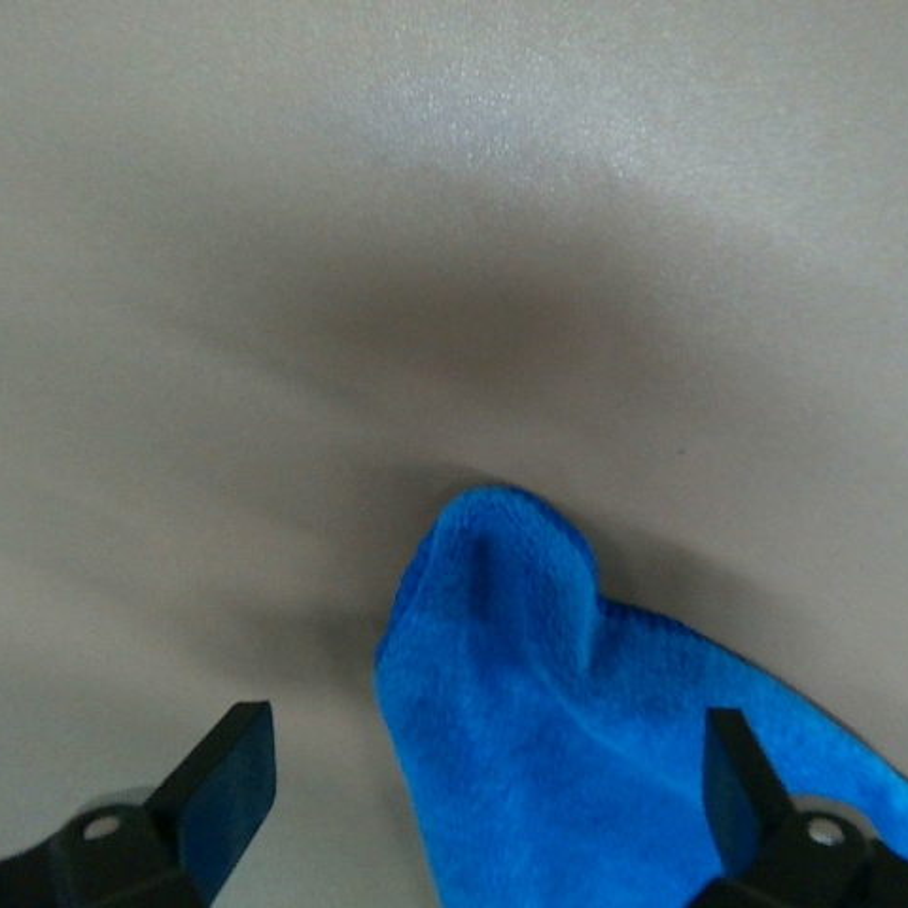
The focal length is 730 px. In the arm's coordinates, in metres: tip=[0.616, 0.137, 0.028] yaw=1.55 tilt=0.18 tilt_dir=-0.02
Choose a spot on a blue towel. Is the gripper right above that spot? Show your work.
Blue towel: pixel (545, 704)
Where the gripper would land: (499, 669)
Offset right in the picture ≈ 0.011 m
Offset up in the picture ≈ -0.012 m
Picture right, in the arm's axes = (cos(yaw), sin(yaw)) = (cos(1.55), sin(1.55)) = (0.021, 1.000)
Picture up, in the arm's axes = (-sin(yaw), cos(yaw)) = (-1.000, 0.021)
Move = offset right * picture right + offset up * picture up = 0.011 * (0.021, 1.000) + (-0.012) * (-1.000, 0.021) = (0.012, 0.011) m
Goal = tip + move = (0.616, 0.137) + (0.012, 0.011) = (0.628, 0.148) m
Length of the move = sqrt(0.012^2 + 0.011^2) = 0.016 m
Lined up (within 0.02 m)? 0.016 < 0.02, so yes
